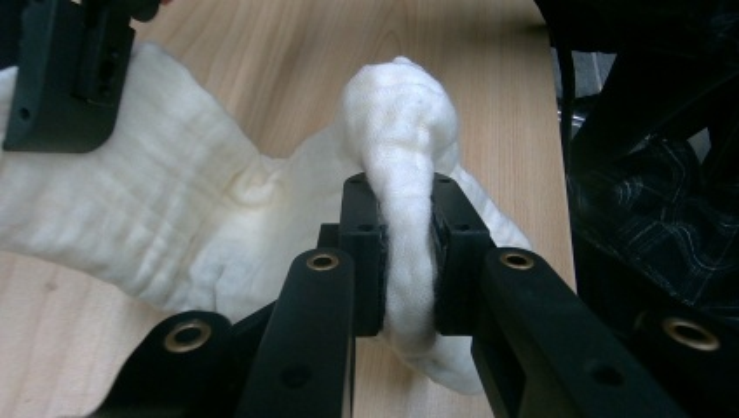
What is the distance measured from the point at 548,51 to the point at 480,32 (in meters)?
0.05

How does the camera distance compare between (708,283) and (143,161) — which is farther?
(708,283)

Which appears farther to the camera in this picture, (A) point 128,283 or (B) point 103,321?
(B) point 103,321

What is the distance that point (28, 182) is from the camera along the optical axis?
0.309ft

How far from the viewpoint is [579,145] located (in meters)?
0.42

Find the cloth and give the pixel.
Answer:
[396,157]

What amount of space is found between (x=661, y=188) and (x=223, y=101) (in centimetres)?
30.5

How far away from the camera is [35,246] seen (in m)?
0.10

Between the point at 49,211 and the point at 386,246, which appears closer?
the point at 386,246

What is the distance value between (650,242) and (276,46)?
0.27m

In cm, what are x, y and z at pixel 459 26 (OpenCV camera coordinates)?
(6.4, -13.0, 26.9)

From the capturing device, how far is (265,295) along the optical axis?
13.0cm

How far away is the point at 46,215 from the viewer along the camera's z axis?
0.10 meters

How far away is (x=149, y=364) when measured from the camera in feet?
0.16

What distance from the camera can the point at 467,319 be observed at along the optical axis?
0.08 metres

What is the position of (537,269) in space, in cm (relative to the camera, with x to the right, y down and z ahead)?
(3.0, 1.1, 6.6)

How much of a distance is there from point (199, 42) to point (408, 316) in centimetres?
21.4

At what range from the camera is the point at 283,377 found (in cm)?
4.7
